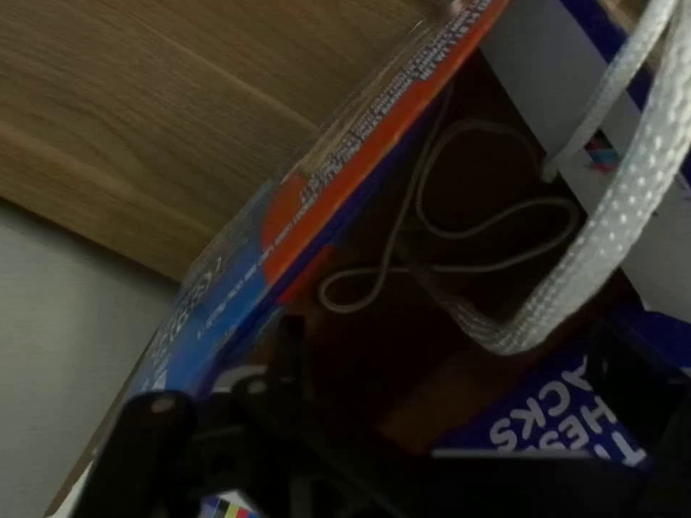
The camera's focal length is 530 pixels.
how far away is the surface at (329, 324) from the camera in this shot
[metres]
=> roughly 0.420 metres
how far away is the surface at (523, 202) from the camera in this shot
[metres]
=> roughly 0.376 metres
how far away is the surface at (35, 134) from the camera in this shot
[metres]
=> roughly 0.371 metres
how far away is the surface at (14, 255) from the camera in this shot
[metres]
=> roughly 0.384 metres
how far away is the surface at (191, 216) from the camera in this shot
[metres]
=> roughly 0.393 metres
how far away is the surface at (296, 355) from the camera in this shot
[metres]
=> roughly 0.133 metres
